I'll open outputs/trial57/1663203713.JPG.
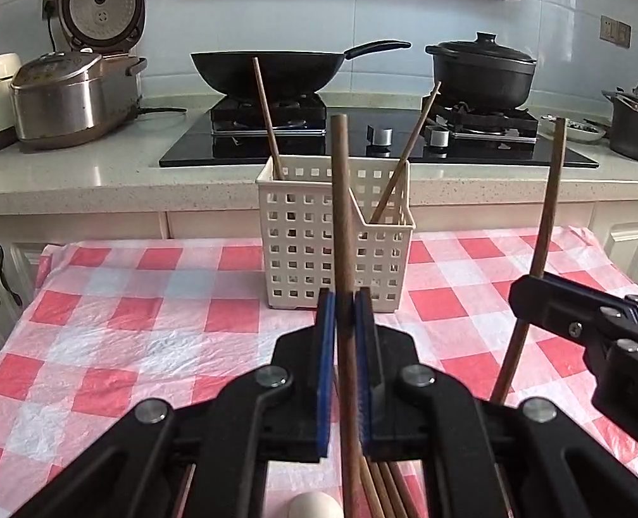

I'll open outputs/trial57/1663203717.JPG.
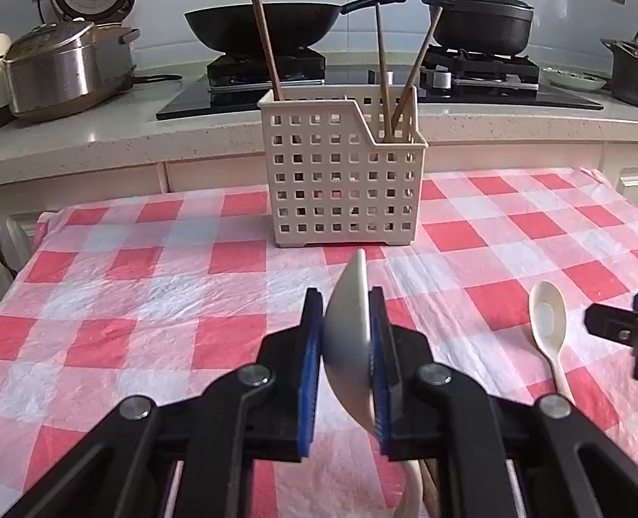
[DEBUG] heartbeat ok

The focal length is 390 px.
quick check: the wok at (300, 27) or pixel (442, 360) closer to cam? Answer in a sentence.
That's pixel (442, 360).
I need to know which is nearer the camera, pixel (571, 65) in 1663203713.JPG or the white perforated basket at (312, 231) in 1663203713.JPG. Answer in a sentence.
That would be the white perforated basket at (312, 231) in 1663203713.JPG.
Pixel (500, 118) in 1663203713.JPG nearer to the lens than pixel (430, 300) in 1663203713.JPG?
no
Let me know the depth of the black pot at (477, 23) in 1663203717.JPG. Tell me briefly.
Around 607 mm.
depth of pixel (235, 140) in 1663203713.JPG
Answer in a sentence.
It's roughly 652 mm from the lens.
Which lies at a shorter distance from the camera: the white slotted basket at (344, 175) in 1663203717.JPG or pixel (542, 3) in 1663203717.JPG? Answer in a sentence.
The white slotted basket at (344, 175) in 1663203717.JPG is nearer the lens.
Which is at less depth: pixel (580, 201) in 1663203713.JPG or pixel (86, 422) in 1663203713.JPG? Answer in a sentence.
Pixel (86, 422) in 1663203713.JPG is closer.
